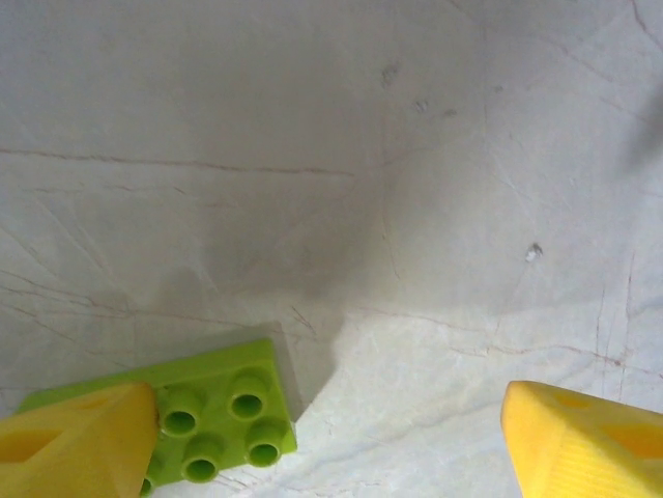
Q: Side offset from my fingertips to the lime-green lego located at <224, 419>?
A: My estimate is 1.0 in to the left.
